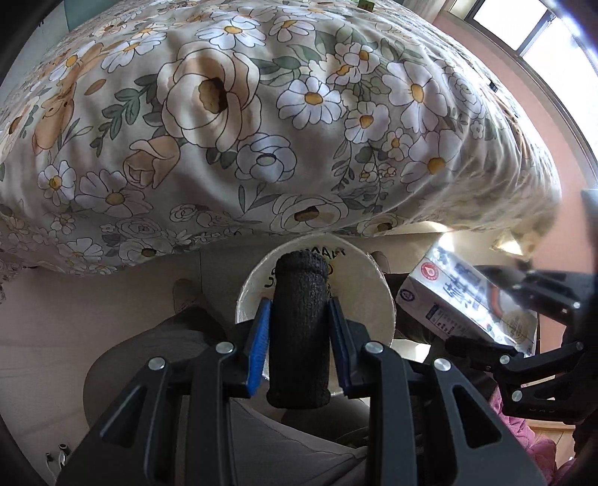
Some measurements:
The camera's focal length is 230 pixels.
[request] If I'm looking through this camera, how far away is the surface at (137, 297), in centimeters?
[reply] 51.2 centimeters
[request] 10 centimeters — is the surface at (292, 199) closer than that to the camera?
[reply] No
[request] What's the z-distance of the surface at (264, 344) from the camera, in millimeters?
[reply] 91 millimeters
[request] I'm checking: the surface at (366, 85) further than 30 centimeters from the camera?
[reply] No
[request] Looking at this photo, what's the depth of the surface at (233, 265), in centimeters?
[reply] 59.8 centimeters
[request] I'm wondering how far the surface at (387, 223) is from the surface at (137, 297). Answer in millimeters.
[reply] 644 millimeters
